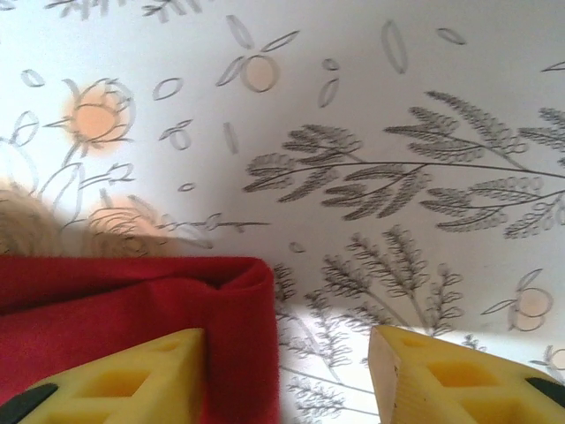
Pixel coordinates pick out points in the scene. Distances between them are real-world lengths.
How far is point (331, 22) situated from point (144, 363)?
91mm

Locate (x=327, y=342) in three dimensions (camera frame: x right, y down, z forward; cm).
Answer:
(1.3, 4.0, 10.5)

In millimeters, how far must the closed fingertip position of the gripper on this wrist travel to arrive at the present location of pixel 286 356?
17

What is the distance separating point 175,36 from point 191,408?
0.093m

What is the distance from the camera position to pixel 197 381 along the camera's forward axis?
0.084 metres

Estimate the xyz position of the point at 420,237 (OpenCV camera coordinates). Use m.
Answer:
(0.038, 0.007, 0.095)

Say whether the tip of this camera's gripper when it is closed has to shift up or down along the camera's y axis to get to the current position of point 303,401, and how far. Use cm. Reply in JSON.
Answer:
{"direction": "down", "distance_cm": 2.5}

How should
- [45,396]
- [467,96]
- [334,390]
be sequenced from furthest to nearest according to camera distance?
[334,390], [467,96], [45,396]

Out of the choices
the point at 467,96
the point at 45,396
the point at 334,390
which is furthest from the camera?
the point at 334,390

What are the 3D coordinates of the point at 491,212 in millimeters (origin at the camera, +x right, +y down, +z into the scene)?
(56, 0, 92)

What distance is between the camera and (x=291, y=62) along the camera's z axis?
8.9 centimetres

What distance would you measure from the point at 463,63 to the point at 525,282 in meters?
0.062

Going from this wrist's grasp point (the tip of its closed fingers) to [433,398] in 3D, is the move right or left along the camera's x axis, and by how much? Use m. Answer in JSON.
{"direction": "right", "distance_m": 0.024}

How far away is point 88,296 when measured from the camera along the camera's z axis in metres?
0.099

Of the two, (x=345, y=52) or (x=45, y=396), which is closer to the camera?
(x=45, y=396)

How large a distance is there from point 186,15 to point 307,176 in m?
0.053

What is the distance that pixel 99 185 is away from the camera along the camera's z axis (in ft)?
0.332

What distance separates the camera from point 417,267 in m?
0.097

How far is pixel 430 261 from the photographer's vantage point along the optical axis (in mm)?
96

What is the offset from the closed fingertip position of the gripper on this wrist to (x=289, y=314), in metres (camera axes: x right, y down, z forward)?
(0.000, -0.004, 0.011)

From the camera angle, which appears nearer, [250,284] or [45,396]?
[45,396]

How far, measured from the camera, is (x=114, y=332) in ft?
0.308

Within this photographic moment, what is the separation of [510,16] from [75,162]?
0.122 m

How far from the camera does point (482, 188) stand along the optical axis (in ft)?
0.299

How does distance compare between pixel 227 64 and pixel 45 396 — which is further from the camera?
pixel 227 64

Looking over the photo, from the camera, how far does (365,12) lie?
85mm

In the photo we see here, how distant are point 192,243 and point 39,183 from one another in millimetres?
50
